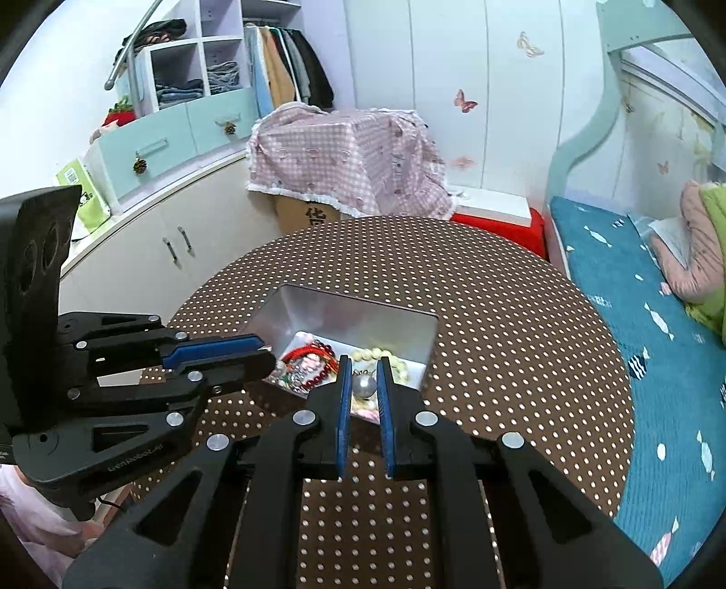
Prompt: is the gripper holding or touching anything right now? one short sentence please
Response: it seems to have a small shiny ball-shaped piece, like an earring, between its fingertips.

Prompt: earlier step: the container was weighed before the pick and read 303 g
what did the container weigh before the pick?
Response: 303 g

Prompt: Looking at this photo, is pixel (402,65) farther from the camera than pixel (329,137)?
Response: Yep.

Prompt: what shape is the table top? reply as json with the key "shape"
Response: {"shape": "round"}

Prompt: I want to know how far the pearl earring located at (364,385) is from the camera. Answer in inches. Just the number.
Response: 4.8

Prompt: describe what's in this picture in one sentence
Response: a black robot gripper is over an open grey bin of beaded jewelry on a brown dotted round table, in a bedroom with a blue-covered bed, cabinets and hanging clothes.

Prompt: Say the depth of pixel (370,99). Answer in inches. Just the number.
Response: 51.2

